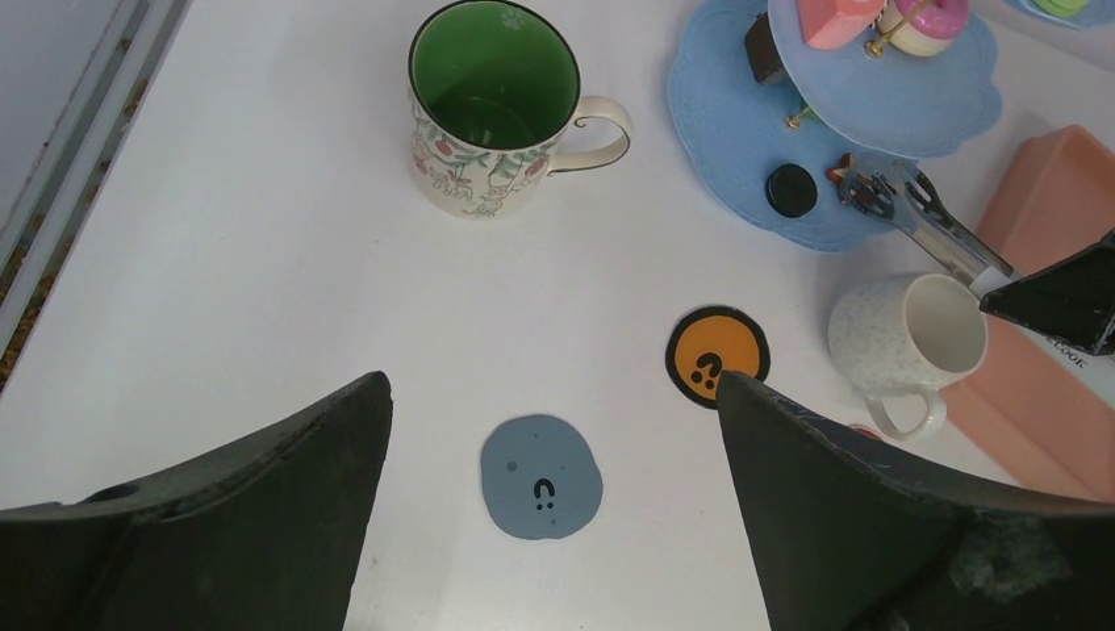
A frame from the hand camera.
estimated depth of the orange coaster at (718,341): 449 mm
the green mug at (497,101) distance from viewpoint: 421 mm
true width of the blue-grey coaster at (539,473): 84 mm
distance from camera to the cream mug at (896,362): 405 mm
